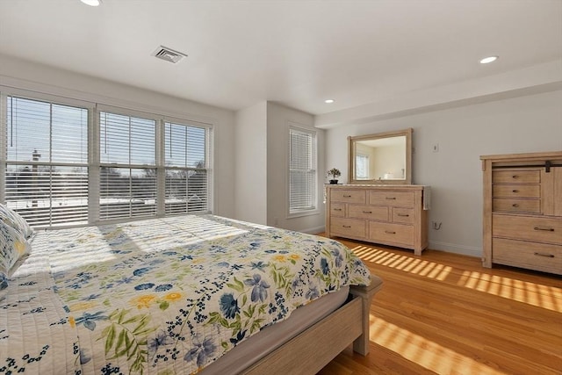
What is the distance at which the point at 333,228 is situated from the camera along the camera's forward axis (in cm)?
461

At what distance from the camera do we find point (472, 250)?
3666 millimetres

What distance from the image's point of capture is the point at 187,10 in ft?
6.46

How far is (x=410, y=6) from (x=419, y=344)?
7.77ft

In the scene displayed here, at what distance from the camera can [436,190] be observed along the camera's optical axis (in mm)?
3996

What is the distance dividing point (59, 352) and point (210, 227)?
5.02 feet

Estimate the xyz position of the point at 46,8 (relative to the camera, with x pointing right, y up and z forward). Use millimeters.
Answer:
(-1731, 1320, 1931)

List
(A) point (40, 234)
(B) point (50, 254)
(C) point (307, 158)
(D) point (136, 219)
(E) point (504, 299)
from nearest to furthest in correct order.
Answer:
(B) point (50, 254) → (A) point (40, 234) → (E) point (504, 299) → (D) point (136, 219) → (C) point (307, 158)

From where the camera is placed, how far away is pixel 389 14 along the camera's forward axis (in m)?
2.02

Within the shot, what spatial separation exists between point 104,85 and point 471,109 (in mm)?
4880

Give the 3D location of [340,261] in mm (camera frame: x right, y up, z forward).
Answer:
(346, -431, 1529)

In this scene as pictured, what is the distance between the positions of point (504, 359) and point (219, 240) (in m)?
1.87

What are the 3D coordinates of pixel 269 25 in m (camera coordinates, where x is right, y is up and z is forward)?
(-0.10, 1.33, 2.15)

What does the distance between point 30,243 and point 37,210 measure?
1.70m

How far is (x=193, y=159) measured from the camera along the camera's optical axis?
420 cm

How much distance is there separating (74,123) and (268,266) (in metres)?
3.26

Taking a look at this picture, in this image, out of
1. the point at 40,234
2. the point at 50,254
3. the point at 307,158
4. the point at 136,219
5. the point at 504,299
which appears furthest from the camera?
the point at 307,158

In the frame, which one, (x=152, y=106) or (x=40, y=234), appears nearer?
(x=40, y=234)

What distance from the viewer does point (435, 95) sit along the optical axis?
3.56 m

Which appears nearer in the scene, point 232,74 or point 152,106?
point 232,74

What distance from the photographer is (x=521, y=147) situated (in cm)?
334

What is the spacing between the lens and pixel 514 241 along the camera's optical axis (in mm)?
3006

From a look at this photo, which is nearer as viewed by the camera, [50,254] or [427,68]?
[50,254]
